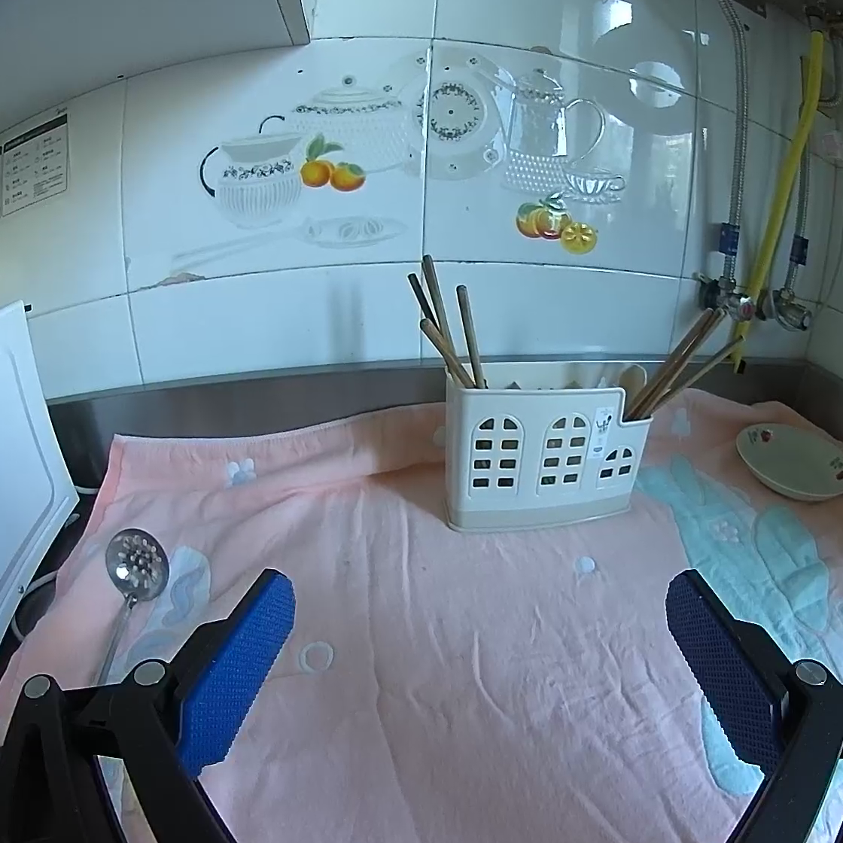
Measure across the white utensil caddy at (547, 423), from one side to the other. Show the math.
Actual size ≈ 15.5 cm
Edges: (547, 363), (549, 526)
Apparent size = √((549 − 547)² + (526 − 363)²) = 163 px
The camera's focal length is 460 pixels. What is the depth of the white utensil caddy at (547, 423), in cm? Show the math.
Depth = focal length × actual size ÷ apparent size = 460 × 15.5 ÷ 163 = 43.7 cm
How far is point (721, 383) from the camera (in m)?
0.600
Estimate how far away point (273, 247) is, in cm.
40.2
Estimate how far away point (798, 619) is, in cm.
32.3
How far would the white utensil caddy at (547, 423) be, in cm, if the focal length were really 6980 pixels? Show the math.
Depth = focal length × actual size ÷ apparent size = 6980 × 15.5 ÷ 163 = 663.7 cm
